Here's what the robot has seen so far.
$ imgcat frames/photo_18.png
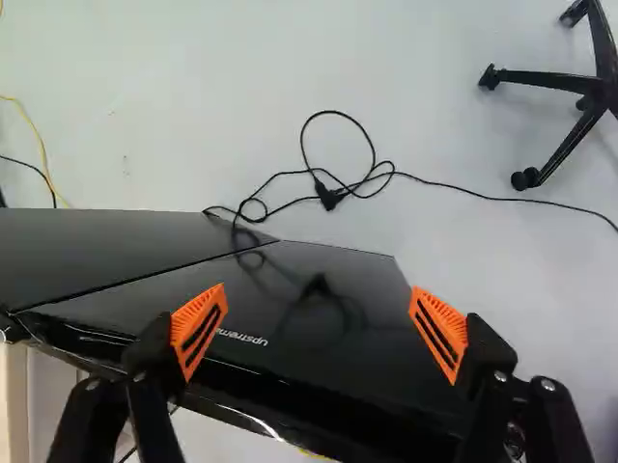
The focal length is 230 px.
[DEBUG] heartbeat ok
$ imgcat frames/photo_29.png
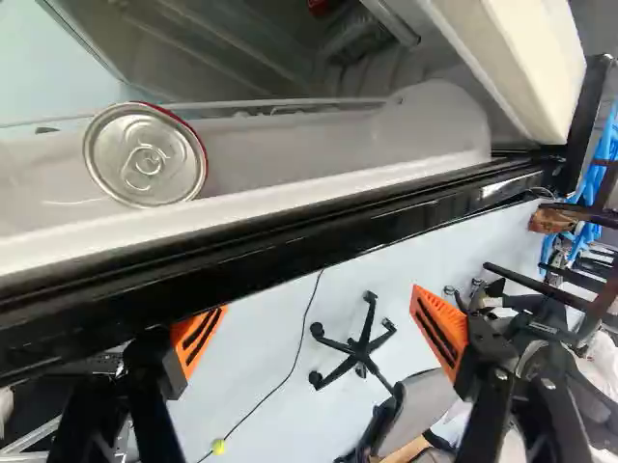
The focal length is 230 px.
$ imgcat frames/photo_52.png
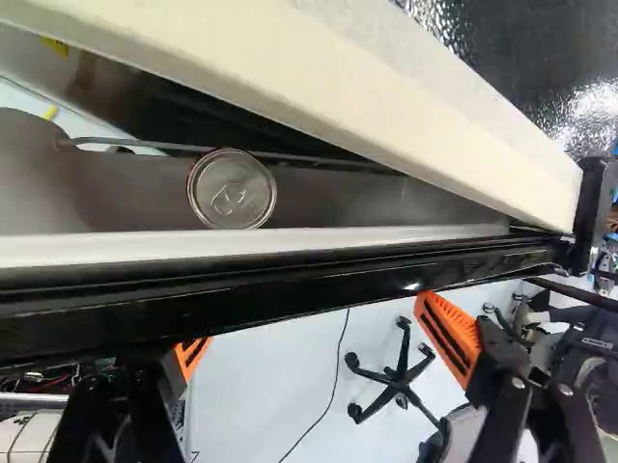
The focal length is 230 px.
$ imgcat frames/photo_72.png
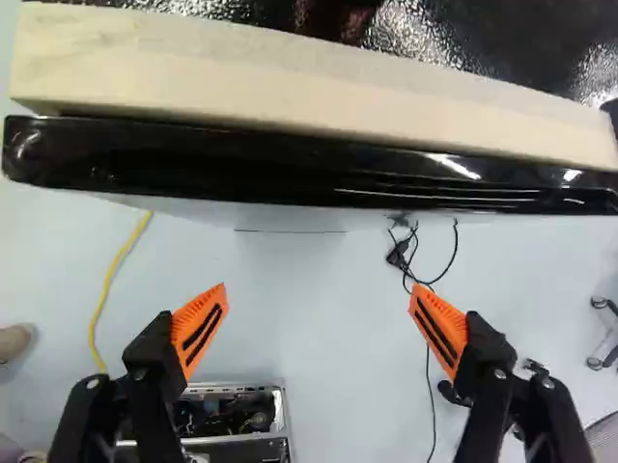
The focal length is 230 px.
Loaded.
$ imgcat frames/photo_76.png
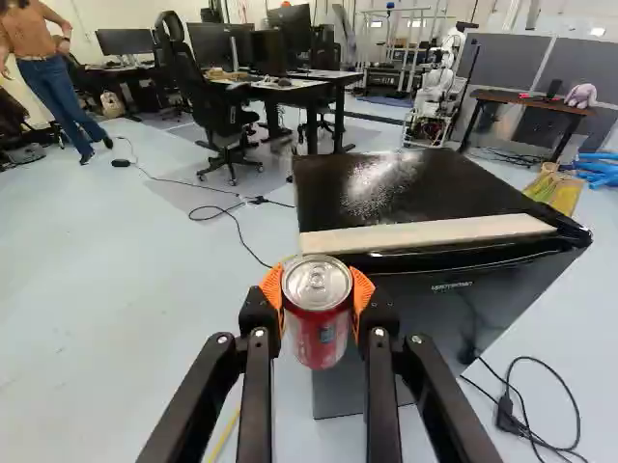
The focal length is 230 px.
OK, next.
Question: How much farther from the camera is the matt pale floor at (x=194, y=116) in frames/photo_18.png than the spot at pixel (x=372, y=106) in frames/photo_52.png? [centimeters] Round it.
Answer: 95 centimetres

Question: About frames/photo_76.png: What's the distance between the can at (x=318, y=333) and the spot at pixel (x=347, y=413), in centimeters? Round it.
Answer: 82 centimetres

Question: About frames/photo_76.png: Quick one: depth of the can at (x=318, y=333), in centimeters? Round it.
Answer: 18 centimetres

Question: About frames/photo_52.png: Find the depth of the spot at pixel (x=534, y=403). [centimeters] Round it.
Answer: 10 centimetres

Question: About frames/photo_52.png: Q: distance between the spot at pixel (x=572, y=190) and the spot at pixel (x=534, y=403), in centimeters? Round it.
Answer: 17 centimetres

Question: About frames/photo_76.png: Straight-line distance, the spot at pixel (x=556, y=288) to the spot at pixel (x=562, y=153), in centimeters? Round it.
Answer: 218 centimetres

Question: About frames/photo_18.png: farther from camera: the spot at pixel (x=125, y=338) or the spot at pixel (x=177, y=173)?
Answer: the spot at pixel (x=177, y=173)

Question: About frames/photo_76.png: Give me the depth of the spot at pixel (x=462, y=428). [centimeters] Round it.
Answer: 8 centimetres

